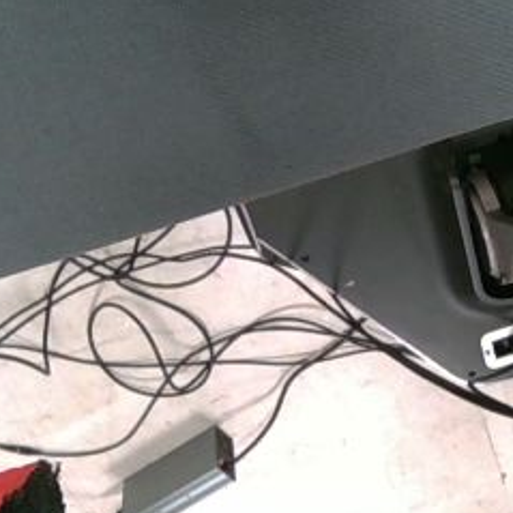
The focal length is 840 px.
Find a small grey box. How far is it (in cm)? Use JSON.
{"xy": [187, 473], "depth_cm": 142.1}
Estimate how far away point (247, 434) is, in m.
1.465
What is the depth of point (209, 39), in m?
0.168
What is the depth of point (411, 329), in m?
0.975
